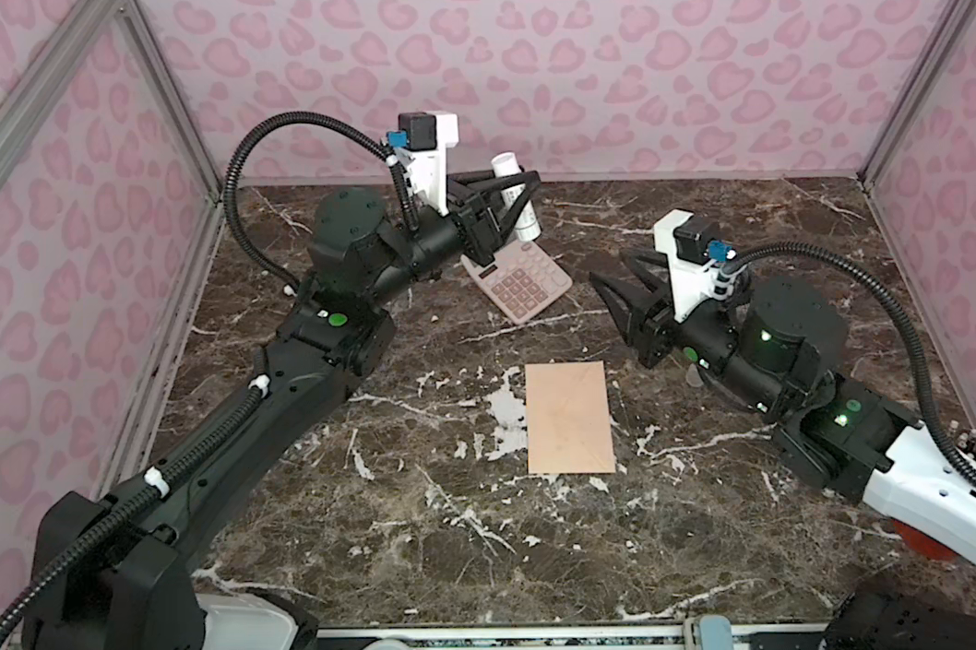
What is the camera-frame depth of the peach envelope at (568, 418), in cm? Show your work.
Real size ≈ 11.2 cm
Opposite edges: (527, 420), (610, 416)
Apparent size = √((610 - 527)² + (420 - 416)²) = 83 px
Focal length ≈ 690 px
Distance from the camera = focal length × real size / apparent size = 690 × 11.2 / 83 = 93.1 cm
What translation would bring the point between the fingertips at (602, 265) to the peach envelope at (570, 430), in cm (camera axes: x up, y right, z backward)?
-23.1, -1.0, -24.0
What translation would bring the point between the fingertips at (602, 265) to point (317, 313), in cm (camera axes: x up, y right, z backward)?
-3.7, -25.8, 9.7
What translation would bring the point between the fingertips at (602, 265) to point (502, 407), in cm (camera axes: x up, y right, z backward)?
-20.7, -10.2, -26.9
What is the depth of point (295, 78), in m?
1.11
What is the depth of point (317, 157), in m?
1.22
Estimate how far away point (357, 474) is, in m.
0.89
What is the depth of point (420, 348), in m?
1.01
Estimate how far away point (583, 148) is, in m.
1.23
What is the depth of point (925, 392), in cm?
47.1
